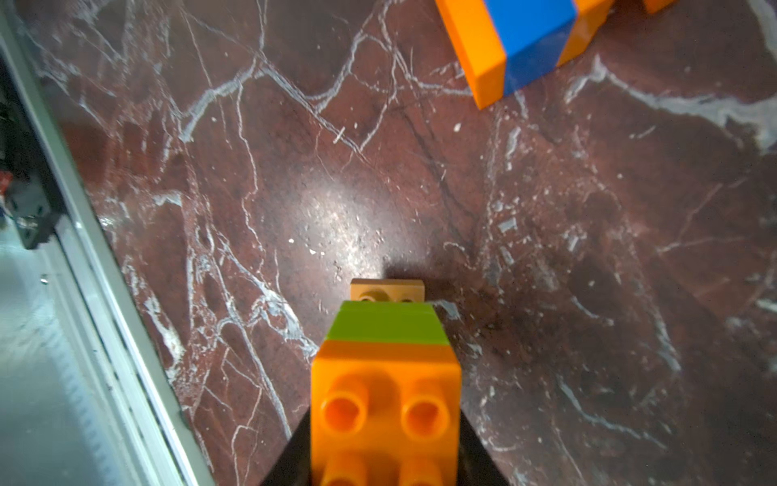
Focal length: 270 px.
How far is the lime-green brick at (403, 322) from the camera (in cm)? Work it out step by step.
Real span ≈ 3.0 cm
Edge pixels: (334, 319), (441, 324)
Apparent span = sqrt((441 - 334)^2 + (324 - 319)^2) = 107 px
Depth = focal length * real span / apparent span = 270 * 3.0 / 107 = 7.6 cm
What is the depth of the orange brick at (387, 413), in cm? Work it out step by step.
Real span ≈ 3.2 cm
Edge pixels: (310, 412), (459, 414)
Apparent span = sqrt((459 - 310)^2 + (414 - 412)^2) = 149 px
Depth = focal length * real span / apparent span = 270 * 3.2 / 149 = 5.8 cm
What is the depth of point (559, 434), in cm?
11.2
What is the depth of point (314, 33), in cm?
14.1
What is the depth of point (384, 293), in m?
0.114
